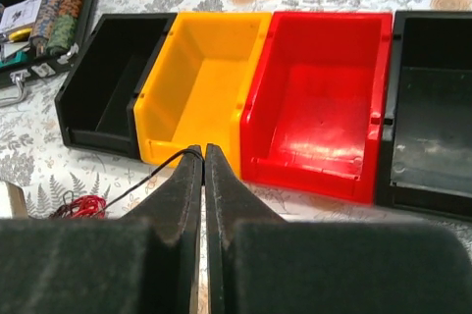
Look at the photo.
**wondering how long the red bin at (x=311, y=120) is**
179 millimeters

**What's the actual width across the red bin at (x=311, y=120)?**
119 millimeters

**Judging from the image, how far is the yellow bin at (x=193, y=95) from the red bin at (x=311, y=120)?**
152 millimeters

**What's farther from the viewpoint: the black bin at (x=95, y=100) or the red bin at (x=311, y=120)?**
the black bin

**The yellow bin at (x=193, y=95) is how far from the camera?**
493 millimeters

